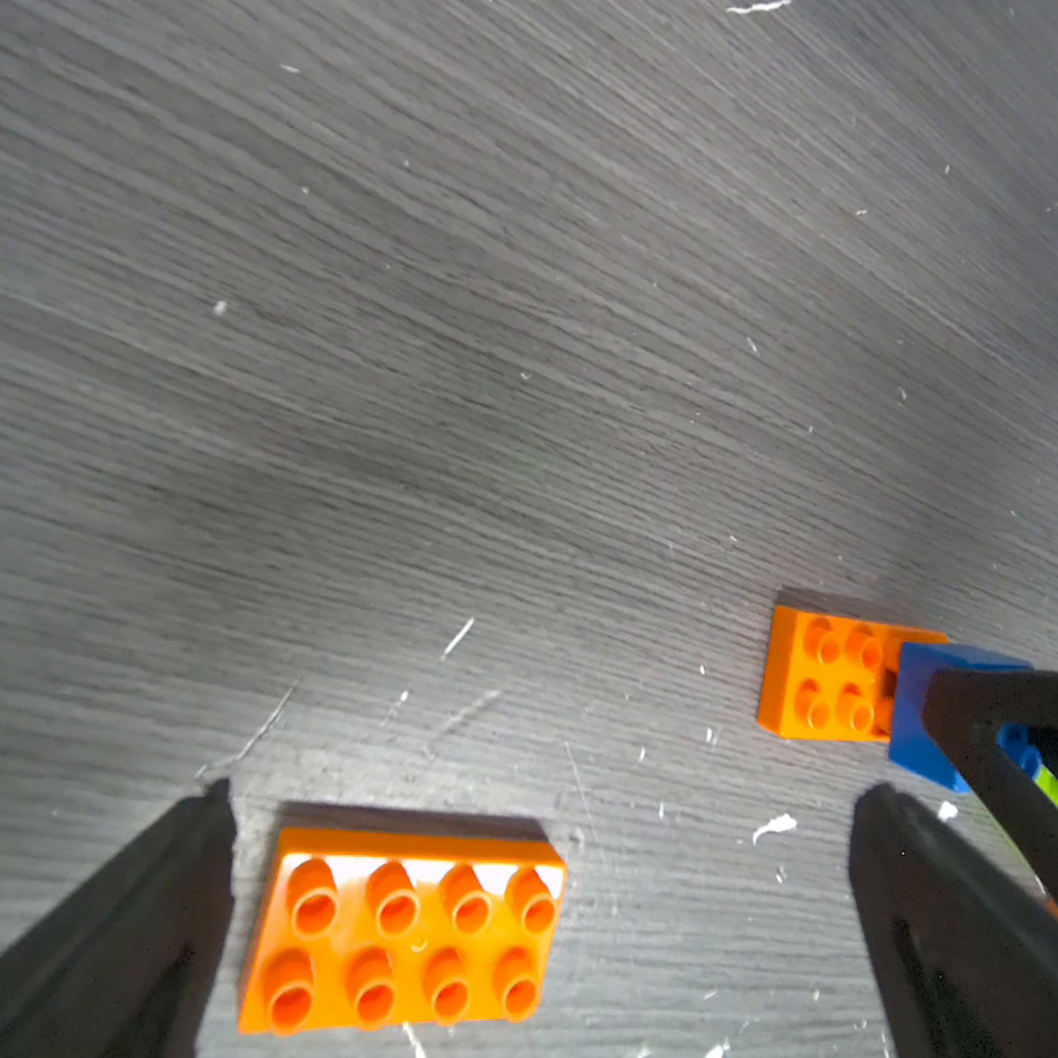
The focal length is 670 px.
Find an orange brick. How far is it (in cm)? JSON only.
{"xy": [405, 931], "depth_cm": 13.4}
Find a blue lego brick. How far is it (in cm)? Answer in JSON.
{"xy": [910, 747], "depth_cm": 17.9}
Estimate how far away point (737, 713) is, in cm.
18.4
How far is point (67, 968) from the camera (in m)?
0.067
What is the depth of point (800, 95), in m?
0.189
